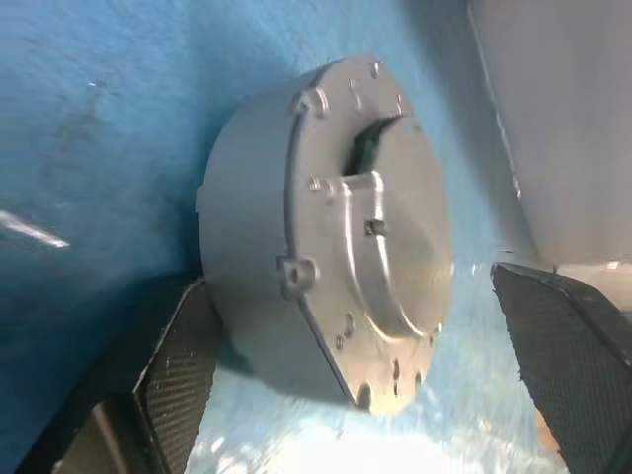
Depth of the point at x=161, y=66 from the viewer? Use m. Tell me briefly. The point at x=161, y=66 is at a depth of 0.092 m.
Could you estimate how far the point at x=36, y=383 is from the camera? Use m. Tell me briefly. The point at x=36, y=383 is at a depth of 0.068 m.
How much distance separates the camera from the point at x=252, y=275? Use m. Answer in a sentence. The camera's distance to the point at x=252, y=275 comes out to 0.077 m.
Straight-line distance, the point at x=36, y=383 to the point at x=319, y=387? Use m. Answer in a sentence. distance from the point at x=36, y=383 to the point at x=319, y=387 is roughly 0.052 m
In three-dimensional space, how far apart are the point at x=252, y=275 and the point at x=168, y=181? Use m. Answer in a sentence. Between the point at x=252, y=275 and the point at x=168, y=181, the distance is 0.034 m.
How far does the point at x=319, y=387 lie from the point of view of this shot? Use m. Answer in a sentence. The point at x=319, y=387 appears at a camera distance of 0.081 m.
